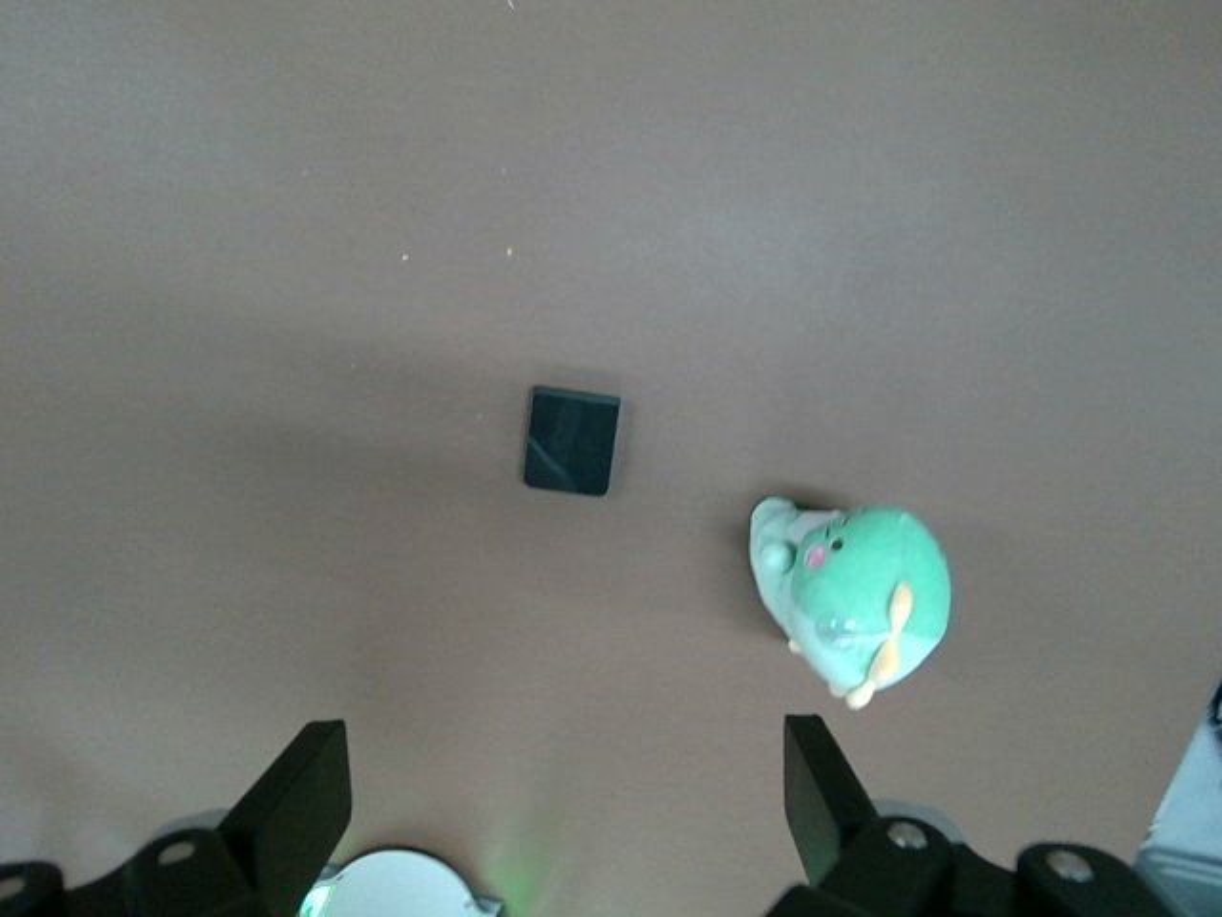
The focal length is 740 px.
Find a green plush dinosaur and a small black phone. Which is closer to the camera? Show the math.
Green plush dinosaur: at (850, 598), depth ≈ 46.4 cm
Small black phone: at (569, 440), depth ≈ 60.6 cm
Compare the depths: 46.4 < 60.6
Answer: green plush dinosaur
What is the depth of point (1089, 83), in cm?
55.3
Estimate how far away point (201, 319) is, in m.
0.60
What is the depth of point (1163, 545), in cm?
63.4
